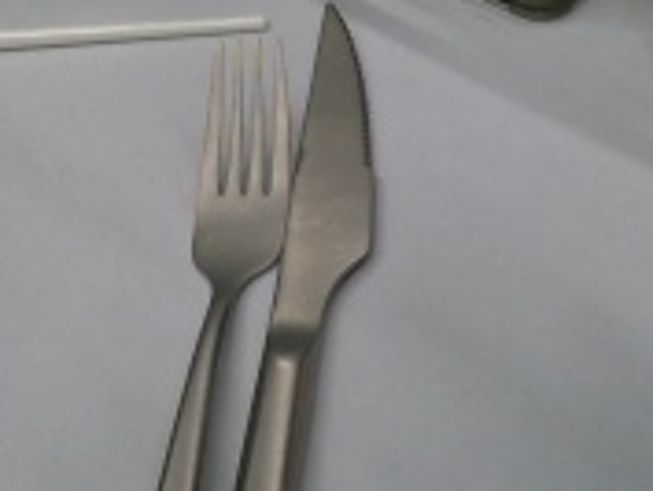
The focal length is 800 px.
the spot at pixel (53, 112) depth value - 23.4 centimeters
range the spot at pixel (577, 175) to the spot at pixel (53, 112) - 14.8 centimeters
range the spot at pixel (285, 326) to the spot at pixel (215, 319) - 1.6 centimeters
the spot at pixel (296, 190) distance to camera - 20.1 centimeters
